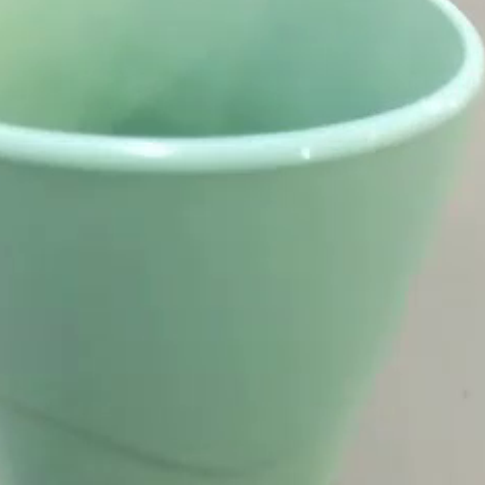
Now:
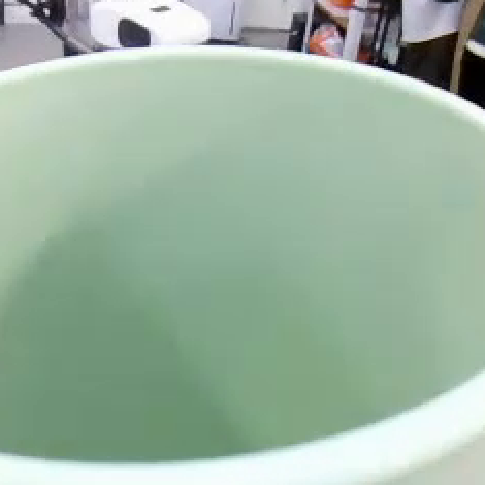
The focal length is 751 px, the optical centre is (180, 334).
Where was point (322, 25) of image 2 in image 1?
out of view
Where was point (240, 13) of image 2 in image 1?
out of view
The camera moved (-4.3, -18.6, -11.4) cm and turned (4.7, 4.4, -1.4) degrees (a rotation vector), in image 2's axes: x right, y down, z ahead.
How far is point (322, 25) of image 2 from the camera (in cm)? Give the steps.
Same point in image 1: out of view, so can't triangulate
Depth by eye ≈ 313.5 cm
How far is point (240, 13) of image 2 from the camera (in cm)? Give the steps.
Same point in image 1: out of view, so can't triangulate
Depth by eye ≈ 391.0 cm
